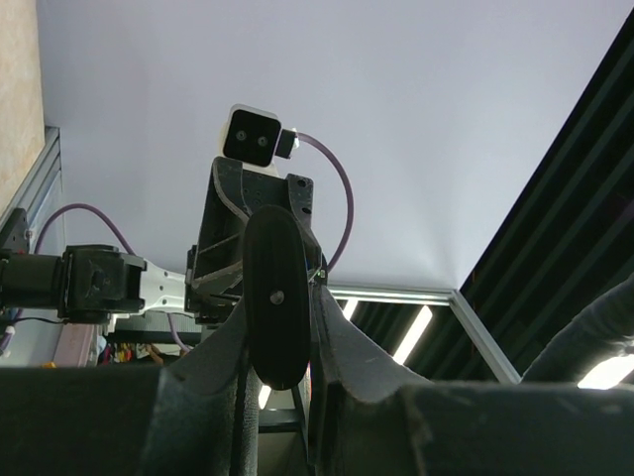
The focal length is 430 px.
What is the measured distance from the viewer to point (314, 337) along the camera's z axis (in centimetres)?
9.9

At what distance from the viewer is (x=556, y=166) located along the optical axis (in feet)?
7.48

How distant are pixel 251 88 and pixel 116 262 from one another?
1.254 feet

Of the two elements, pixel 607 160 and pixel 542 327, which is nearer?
pixel 607 160

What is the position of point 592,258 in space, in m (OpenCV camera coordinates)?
(1.272, 0.094, 2.049)

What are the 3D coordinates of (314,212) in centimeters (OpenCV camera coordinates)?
(-0.7, -5.2, 89.0)

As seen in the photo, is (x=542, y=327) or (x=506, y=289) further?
(x=506, y=289)

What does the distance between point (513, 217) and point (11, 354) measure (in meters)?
2.46

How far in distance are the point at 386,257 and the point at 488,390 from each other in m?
1.00

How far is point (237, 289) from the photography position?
0.895 ft

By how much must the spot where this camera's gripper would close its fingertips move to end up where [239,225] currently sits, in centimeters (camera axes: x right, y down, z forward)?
(-4.0, -2.7, 12.4)

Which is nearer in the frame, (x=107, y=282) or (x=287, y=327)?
(x=287, y=327)

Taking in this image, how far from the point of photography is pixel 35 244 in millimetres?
588

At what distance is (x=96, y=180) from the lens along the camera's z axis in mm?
737

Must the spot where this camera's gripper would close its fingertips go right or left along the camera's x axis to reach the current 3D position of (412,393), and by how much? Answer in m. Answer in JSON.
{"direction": "right", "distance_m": 0.019}

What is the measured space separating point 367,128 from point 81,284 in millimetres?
557

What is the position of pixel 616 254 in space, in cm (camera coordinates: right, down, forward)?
(135.5, 7.4, 201.4)

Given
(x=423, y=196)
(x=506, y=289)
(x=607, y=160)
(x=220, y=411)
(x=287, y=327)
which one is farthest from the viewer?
(x=506, y=289)

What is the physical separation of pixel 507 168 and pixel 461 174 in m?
0.11

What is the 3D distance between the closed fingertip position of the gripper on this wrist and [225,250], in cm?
13.4

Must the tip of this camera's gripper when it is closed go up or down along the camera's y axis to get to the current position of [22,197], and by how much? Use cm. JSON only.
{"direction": "up", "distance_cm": 7.2}

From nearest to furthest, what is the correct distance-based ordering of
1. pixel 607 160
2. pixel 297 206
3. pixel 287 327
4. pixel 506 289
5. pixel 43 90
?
1. pixel 287 327
2. pixel 297 206
3. pixel 43 90
4. pixel 607 160
5. pixel 506 289

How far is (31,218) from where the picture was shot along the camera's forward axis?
1.862 feet

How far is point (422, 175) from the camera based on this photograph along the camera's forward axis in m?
0.90

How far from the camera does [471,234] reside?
1036mm

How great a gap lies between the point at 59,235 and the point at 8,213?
28.2cm

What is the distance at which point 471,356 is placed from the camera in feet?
9.93
